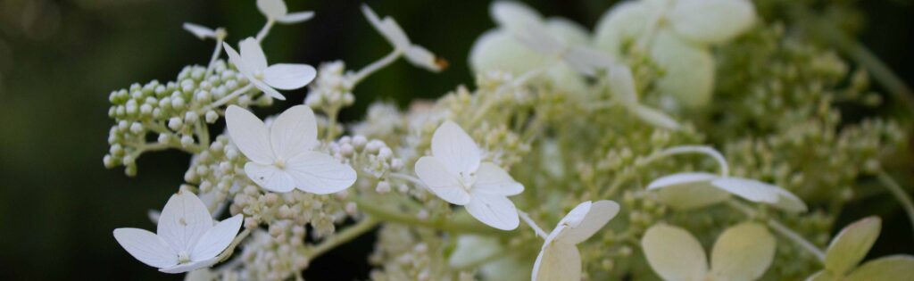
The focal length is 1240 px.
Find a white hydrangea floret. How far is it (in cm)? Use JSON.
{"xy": [286, 152], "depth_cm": 24.0}
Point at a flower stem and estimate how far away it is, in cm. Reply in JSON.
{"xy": [782, 230], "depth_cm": 28.7}
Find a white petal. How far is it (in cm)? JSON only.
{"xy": [760, 193], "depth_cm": 26.4}
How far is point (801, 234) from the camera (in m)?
0.305
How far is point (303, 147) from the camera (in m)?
0.241
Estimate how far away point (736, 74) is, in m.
0.364
